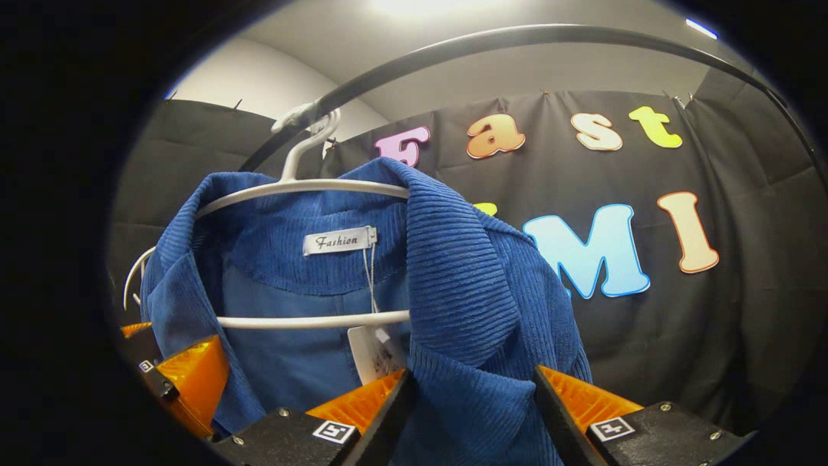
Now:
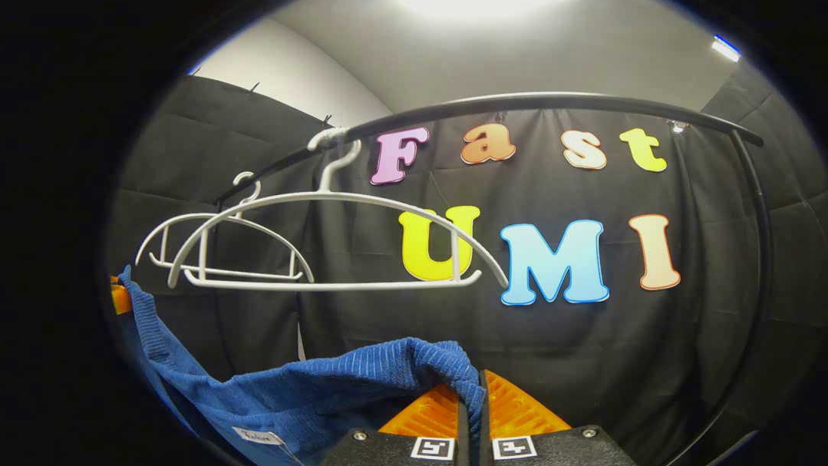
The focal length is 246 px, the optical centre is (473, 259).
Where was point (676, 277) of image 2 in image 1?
[714, 256]
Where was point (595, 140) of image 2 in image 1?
[605, 121]
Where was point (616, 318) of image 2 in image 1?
[659, 308]
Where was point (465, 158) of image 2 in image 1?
[472, 153]
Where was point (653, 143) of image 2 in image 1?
[663, 120]
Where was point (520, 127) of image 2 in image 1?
[525, 114]
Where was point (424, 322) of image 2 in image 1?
hidden
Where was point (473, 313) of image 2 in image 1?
hidden
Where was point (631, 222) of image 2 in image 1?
[660, 202]
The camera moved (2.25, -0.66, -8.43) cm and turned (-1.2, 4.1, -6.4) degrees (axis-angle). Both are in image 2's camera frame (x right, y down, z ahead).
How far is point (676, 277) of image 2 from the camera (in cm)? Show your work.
Same point in image 1: (714, 256)
Lens distortion: too large to triangulate
Depth by eye ~ 64.7 cm
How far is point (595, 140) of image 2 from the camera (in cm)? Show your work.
Same point in image 1: (605, 121)
Lens distortion: too large to triangulate
Depth by eye ~ 84.0 cm
